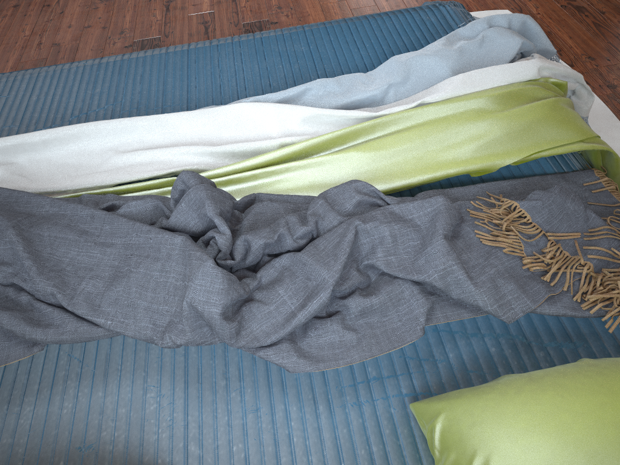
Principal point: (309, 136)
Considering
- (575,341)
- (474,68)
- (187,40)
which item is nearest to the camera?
(575,341)

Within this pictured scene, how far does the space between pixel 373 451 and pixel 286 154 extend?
0.68 meters

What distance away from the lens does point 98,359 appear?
106 cm

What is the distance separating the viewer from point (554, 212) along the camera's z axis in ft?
3.70

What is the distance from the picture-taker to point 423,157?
4.29 feet

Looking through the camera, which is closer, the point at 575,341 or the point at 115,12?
the point at 575,341

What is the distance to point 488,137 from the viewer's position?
1318 millimetres

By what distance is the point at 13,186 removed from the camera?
1.35 m

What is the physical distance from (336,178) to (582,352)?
62 cm

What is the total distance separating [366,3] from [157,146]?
5.05ft

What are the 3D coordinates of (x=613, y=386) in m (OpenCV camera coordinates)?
(0.46, 0.38, 0.80)

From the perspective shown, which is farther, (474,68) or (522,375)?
(474,68)

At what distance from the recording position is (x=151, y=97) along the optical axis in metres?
1.70

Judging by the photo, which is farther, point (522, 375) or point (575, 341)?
point (575, 341)

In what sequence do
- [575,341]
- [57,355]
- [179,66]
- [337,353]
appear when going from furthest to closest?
[179,66], [57,355], [575,341], [337,353]

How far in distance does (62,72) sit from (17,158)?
501 mm

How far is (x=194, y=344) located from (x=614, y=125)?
1.61 meters

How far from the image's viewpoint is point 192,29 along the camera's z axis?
260cm

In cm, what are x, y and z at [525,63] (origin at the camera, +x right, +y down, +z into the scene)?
(60, -20, 148)

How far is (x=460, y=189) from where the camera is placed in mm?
1254

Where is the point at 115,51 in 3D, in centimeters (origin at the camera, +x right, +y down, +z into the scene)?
(-92, -40, 250)

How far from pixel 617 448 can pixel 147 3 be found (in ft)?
8.97

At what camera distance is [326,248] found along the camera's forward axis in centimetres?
105
